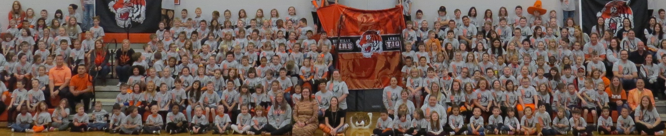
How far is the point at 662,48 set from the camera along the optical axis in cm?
1399

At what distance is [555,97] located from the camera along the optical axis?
12197mm

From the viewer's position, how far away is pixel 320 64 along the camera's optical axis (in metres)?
13.6

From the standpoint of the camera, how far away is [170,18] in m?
17.0

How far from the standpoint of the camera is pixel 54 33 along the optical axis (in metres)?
15.4

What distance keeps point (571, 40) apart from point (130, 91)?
923 cm

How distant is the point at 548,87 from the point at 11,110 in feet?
31.5

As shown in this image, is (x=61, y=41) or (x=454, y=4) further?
(x=454, y=4)

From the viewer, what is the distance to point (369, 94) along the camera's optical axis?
1407 cm

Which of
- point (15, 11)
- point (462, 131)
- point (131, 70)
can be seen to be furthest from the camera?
point (15, 11)

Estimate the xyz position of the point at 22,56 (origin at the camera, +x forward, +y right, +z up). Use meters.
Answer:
(13.66, -5.98, 0.22)

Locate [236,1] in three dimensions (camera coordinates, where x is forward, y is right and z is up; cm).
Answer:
(1754, -240, 168)

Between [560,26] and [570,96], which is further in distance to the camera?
[560,26]

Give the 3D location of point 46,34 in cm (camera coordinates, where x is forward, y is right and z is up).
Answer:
(1511, -612, 72)

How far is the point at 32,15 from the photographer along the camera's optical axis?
16.8 m

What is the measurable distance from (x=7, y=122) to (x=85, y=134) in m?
2.15

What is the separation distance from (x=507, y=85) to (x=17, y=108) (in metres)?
8.65

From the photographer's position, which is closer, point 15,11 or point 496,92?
point 496,92

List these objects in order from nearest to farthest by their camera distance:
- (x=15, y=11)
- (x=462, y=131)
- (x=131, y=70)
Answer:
(x=462, y=131) < (x=131, y=70) < (x=15, y=11)

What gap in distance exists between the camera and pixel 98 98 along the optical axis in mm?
14090

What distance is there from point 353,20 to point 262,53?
2070 mm

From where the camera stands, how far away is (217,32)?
51.9 feet

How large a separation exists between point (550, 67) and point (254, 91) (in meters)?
5.71
